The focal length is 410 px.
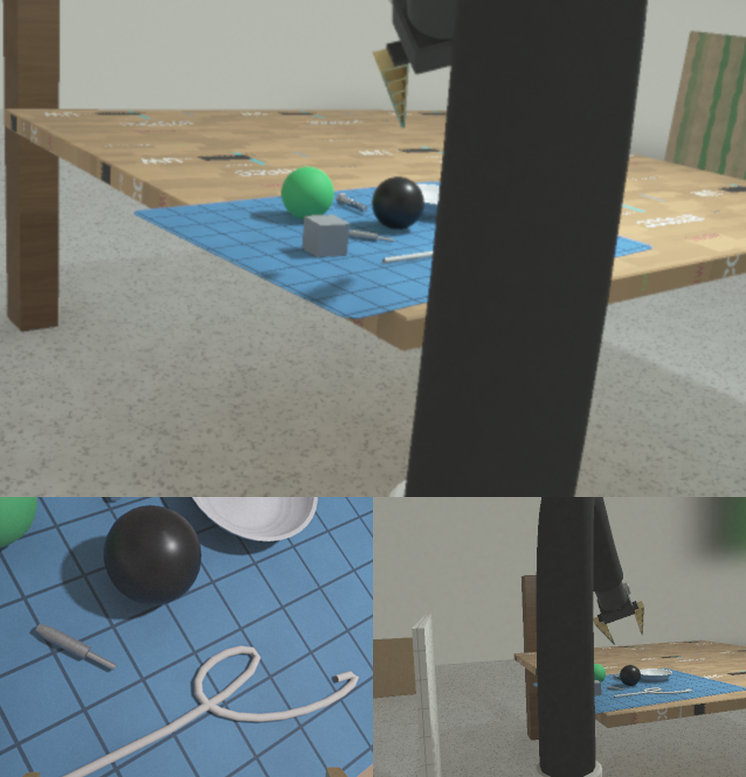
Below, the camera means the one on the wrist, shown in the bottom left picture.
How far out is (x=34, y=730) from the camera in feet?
0.726

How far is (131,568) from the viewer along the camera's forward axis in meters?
0.217

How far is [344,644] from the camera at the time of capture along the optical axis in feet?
0.942

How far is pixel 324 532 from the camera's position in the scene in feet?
1.042

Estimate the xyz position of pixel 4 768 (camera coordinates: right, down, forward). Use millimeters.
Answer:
(-93, 68, 212)

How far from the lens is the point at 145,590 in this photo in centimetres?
22.4

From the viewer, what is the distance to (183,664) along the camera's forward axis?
9.99 inches

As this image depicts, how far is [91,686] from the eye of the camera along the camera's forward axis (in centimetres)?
23.6

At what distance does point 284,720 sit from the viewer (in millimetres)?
257

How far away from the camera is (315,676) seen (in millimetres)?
273

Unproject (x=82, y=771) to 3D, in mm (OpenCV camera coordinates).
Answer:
(-55, 71, 215)

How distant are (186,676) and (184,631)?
0.030 m

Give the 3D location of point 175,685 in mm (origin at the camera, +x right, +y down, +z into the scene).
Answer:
(-7, 30, 248)
